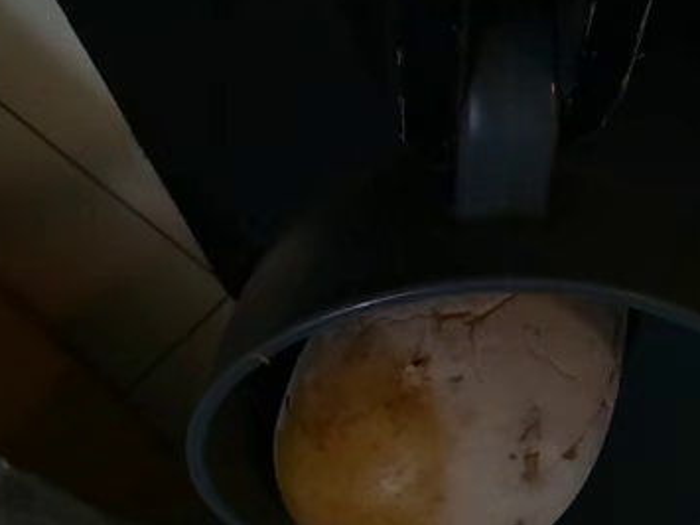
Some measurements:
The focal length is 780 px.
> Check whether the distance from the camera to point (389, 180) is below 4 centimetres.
no
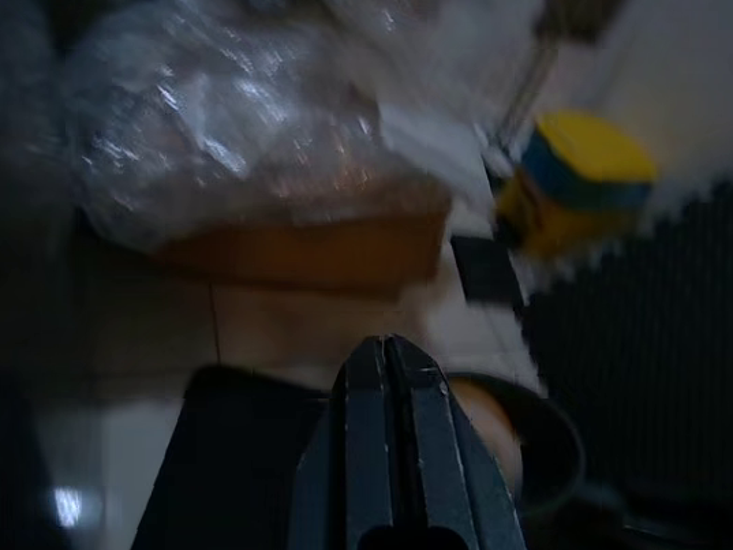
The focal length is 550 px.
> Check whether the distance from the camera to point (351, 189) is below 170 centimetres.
yes
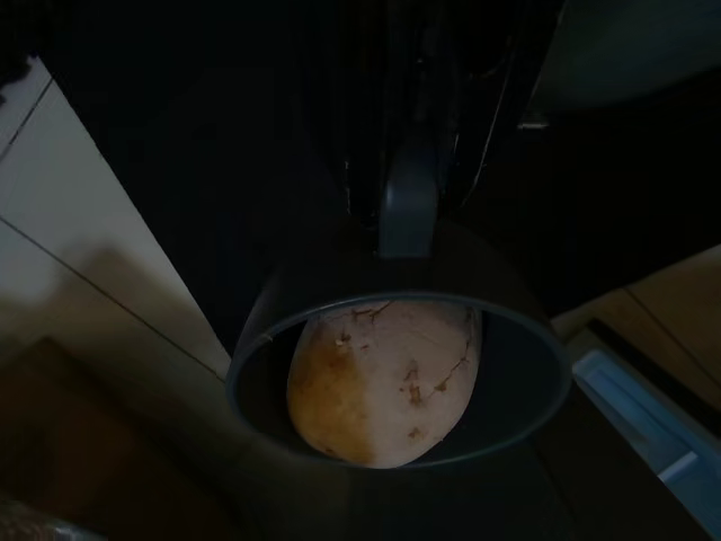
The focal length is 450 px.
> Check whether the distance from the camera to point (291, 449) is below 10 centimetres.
no
